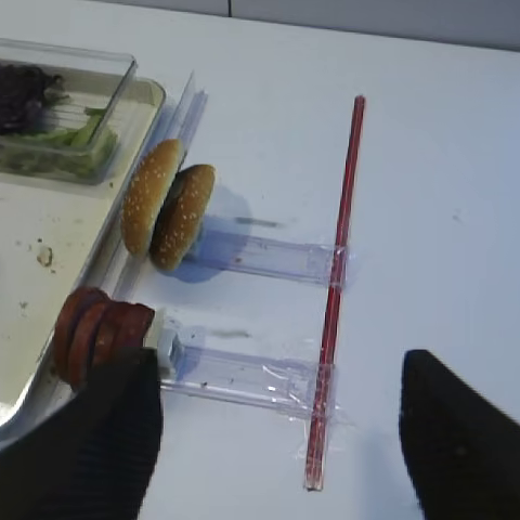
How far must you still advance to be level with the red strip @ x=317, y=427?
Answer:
The gripper's remaining advance to be level with the red strip is 193mm.
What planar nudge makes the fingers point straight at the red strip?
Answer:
The gripper is lined up with the red strip once it moves 26mm to the right and 177mm down.
